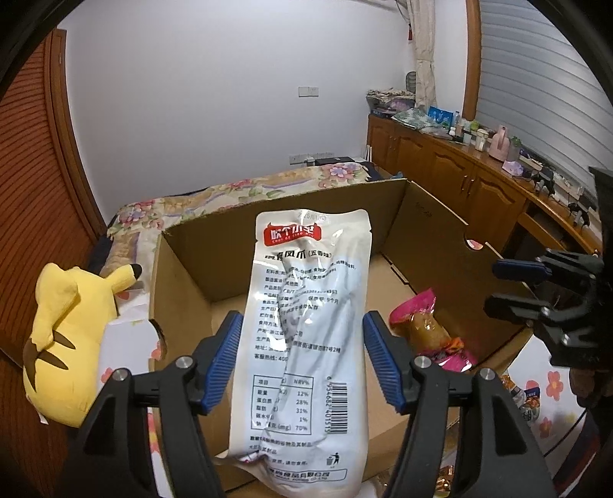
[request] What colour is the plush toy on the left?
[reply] Yellow
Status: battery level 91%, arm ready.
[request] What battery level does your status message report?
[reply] 91%
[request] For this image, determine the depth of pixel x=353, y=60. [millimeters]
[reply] 1437 millimetres
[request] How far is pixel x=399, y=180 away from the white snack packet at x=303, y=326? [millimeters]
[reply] 245 millimetres
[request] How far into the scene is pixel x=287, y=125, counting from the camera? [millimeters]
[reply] 1705 millimetres
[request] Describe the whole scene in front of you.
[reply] A gripper with black jaws and blue pads is holding a white packet with printed text over an open cardboard box, which has another packet with pink ends inside. A yellow plush toy sits to the left, and part of another black and blue gripper is visible on the right. Behind the box are floral fabric, a plain pale wall and a long wooden cabinet with various items on top.
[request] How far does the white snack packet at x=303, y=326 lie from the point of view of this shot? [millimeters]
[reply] 102 millimetres
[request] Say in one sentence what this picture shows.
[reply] Your gripper is holding a white printed packet above an open cardboard box in a room with wooden cabinets.
